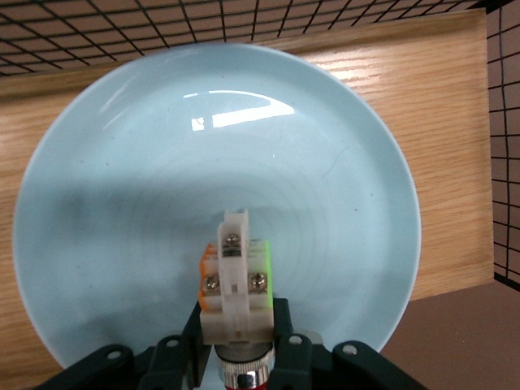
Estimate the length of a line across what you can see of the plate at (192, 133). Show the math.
Real size ≈ 17.9 cm
Edge pixels: (15, 211), (414, 190)
Size in pixels = √((414 - 15)² + (211 - 190)²) = 400 px
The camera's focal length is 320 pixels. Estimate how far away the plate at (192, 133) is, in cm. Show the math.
Distance from the camera = focal length · real size / size in pixels = 320 · 17.9 / 400 = 14.3 cm
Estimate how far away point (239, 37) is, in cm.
14.7
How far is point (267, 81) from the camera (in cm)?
14.7
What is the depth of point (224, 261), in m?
0.12
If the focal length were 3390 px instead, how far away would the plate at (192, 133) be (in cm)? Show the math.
Distance from the camera = focal length · real size / size in pixels = 3390 · 17.9 / 400 = 151.7 cm
